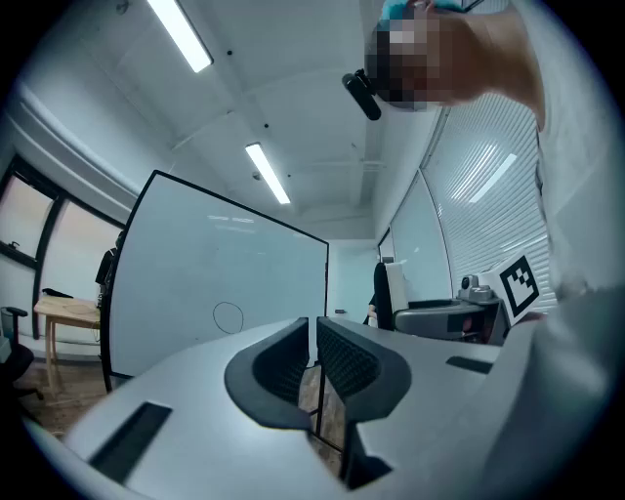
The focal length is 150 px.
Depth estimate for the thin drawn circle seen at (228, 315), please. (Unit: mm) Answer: Roughly 590 millimetres
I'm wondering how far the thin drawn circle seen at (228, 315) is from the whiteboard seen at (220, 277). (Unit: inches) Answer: Roughly 7.1 inches
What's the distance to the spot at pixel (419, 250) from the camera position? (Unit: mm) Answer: Roughly 1313 millimetres
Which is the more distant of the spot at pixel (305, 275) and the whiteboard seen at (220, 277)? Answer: The spot at pixel (305, 275)
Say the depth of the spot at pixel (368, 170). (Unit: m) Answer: Roughly 2.356 metres
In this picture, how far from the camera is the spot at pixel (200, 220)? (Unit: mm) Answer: Roughly 573 millimetres
